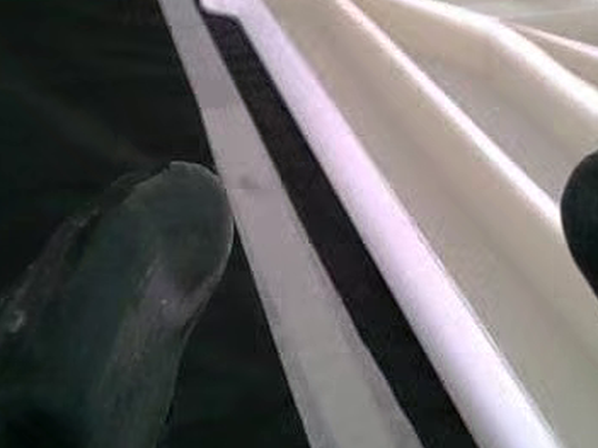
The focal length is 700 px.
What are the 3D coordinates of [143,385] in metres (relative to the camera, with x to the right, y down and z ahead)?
(-0.016, 0.016, 0.073)

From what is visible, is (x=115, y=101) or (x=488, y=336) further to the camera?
(x=115, y=101)

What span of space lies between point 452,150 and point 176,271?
20.5 centimetres

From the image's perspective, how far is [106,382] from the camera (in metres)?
0.064

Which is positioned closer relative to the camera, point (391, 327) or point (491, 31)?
point (391, 327)

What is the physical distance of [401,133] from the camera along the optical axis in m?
0.298

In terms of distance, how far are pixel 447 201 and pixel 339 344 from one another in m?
0.078

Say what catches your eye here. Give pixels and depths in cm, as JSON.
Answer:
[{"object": "flat white strip", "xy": [302, 315], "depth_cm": 22.2}]

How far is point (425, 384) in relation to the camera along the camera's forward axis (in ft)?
0.655

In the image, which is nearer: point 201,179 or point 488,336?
point 201,179

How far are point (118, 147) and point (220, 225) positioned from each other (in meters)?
0.209

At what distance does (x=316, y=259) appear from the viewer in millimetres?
244

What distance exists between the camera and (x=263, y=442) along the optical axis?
18.0 cm

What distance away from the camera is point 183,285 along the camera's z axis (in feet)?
0.281

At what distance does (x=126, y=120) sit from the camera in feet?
1.040

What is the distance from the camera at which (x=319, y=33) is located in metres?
0.379

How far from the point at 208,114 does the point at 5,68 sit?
0.398 ft

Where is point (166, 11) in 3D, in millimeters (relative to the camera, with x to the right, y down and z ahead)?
(-86, -138, 441)
